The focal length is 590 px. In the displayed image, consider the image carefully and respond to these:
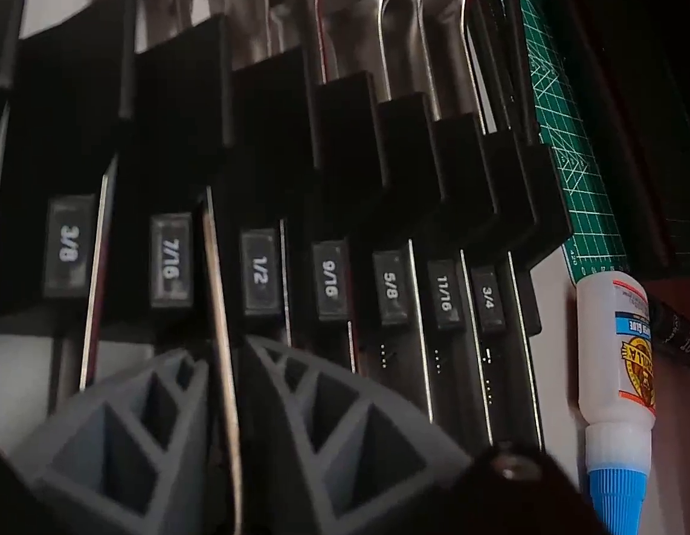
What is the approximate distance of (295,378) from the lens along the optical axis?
104 mm

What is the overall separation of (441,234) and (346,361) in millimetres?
36

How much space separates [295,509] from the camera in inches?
3.08

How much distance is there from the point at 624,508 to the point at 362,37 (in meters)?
0.169

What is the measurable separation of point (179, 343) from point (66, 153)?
0.041 metres

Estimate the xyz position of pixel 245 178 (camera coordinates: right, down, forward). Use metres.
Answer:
(-0.019, -0.017, 0.112)

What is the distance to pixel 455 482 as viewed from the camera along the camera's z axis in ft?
0.263

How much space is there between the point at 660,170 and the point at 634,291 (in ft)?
0.526

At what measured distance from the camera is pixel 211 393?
0.104 metres

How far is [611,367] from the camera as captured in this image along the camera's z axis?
214 millimetres

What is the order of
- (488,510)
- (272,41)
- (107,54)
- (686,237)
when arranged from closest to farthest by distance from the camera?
(488,510)
(107,54)
(272,41)
(686,237)

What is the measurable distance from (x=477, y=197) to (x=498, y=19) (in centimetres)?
16.7

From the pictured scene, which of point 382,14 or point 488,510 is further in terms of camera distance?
point 382,14

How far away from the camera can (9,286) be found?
0.292 ft

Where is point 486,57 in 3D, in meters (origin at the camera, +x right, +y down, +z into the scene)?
(0.061, -0.087, 0.247)

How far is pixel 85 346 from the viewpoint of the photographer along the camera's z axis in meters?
0.097

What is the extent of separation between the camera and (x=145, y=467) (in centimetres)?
8.1

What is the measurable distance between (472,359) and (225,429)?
6.4 cm

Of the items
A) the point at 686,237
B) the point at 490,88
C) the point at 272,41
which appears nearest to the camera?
the point at 272,41

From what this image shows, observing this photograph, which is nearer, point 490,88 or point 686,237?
point 490,88

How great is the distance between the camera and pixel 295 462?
0.270 ft

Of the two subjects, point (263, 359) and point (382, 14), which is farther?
point (382, 14)

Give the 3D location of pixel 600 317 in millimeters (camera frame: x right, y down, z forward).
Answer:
(92, 19, 223)
